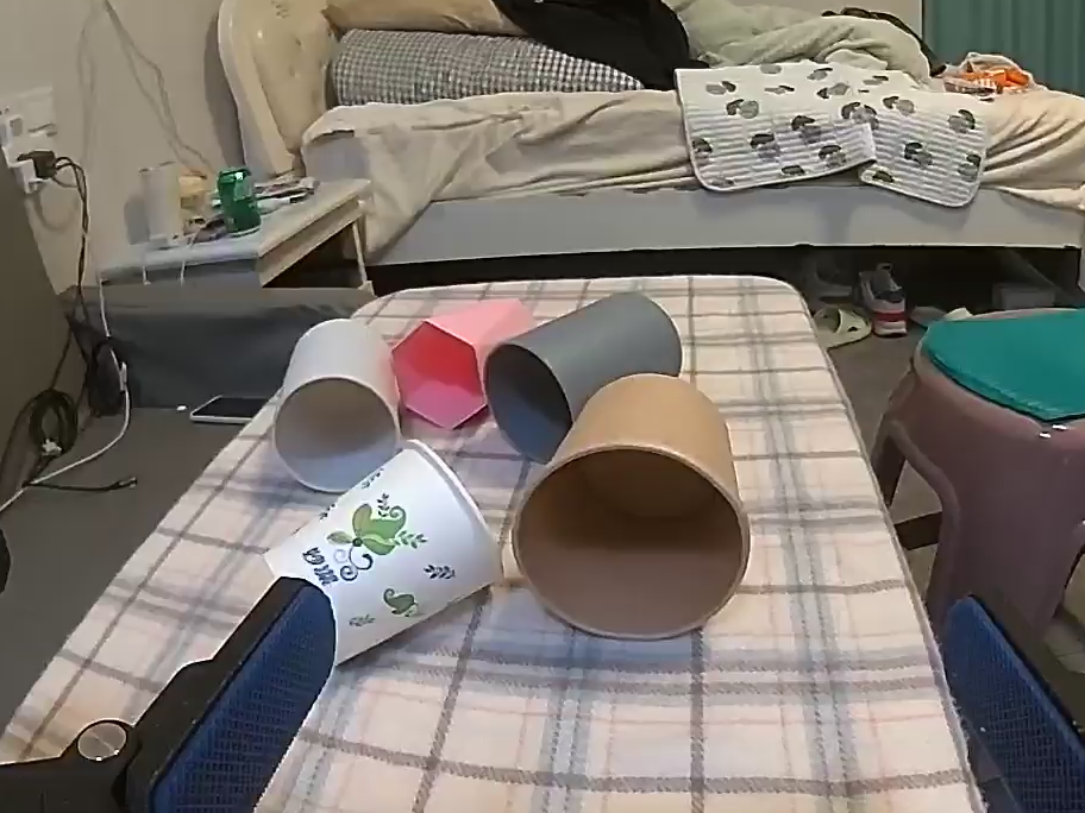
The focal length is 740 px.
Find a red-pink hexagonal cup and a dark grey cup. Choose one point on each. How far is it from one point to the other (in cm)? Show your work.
Red-pink hexagonal cup: pixel (453, 369), depth ≈ 42.3 cm
Dark grey cup: pixel (578, 369), depth ≈ 37.6 cm
Offset across the image ≈ 7.8 cm
Depth offset = 42.3 - 37.6 = 4.7 cm
Straight-line distance = √(offset across the image² + depth offset²) = √(7.8² + 4.7²) = 9.1 cm
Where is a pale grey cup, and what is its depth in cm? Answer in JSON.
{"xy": [340, 404], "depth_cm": 37.6}
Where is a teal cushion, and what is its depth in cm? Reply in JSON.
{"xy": [1060, 410], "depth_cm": 49.8}
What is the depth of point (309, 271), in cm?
137.4
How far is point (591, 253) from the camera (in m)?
1.632
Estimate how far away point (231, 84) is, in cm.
138.1
